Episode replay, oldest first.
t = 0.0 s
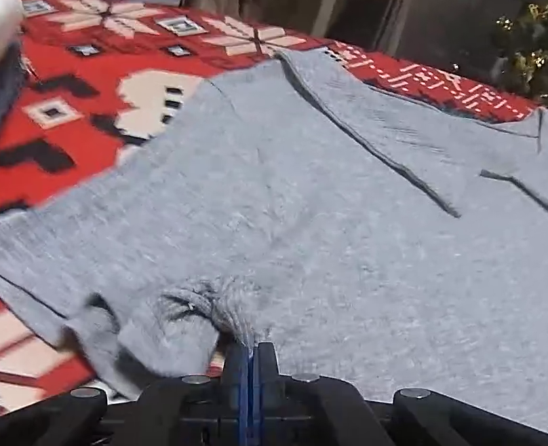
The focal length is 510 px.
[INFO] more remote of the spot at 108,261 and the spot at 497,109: the spot at 497,109
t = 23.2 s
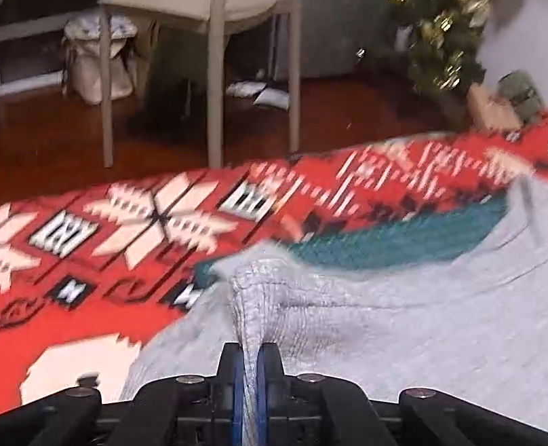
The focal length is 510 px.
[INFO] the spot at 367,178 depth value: 39 cm
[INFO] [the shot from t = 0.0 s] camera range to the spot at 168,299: 18 cm
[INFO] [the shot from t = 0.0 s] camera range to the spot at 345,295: 22 cm
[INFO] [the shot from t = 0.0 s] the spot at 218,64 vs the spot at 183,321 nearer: the spot at 183,321
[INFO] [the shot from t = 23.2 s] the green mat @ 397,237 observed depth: 34 cm
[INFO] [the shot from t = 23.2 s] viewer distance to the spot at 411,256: 32 cm
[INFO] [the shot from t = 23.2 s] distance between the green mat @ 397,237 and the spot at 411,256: 2 cm
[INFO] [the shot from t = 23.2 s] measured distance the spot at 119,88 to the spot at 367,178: 130 cm
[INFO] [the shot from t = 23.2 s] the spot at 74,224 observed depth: 32 cm
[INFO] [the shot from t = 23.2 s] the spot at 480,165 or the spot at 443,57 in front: the spot at 480,165
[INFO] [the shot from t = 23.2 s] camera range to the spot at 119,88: 150 cm
